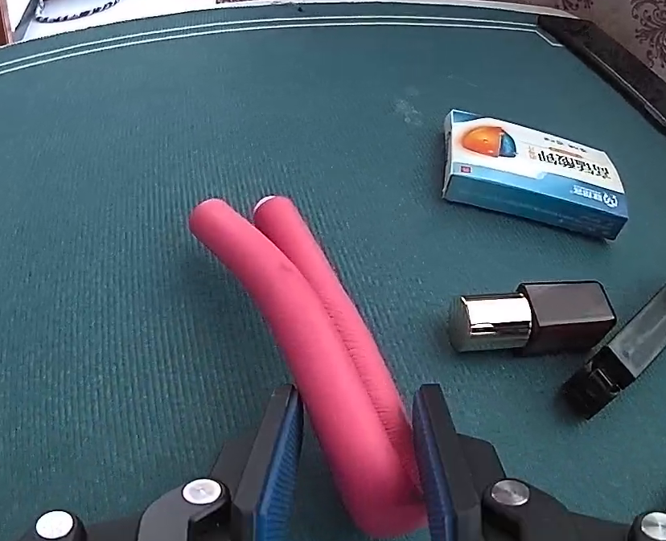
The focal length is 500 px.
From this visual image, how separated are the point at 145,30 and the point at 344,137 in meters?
0.167

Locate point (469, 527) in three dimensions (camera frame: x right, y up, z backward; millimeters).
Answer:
(22, -42, -71)

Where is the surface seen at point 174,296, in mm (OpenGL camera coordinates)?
(-54, -9, -163)

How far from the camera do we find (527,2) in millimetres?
428

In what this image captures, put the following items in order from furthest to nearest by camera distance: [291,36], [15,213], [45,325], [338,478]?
[291,36]
[15,213]
[45,325]
[338,478]

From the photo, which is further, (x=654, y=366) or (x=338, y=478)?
(x=654, y=366)

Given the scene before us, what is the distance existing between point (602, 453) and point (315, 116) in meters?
0.195

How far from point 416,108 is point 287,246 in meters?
0.140

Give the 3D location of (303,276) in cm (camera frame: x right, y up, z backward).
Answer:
(-0.9, -0.2, -14.7)

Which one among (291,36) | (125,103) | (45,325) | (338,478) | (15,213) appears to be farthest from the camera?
(291,36)

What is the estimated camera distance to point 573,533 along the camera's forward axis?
6.4cm

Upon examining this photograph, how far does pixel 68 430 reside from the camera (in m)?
0.128

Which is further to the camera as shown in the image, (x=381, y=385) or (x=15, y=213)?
(x=15, y=213)

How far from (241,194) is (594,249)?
157mm

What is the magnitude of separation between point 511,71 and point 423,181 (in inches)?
6.02

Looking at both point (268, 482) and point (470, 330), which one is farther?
point (470, 330)

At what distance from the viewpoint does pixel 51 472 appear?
11.9cm

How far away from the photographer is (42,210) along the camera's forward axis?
0.179 metres

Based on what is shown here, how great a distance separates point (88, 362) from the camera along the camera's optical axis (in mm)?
143

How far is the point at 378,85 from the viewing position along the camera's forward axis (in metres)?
0.263

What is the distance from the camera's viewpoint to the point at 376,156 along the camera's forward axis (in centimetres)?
22.1

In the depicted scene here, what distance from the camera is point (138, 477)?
0.124 metres

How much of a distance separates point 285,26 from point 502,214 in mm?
195
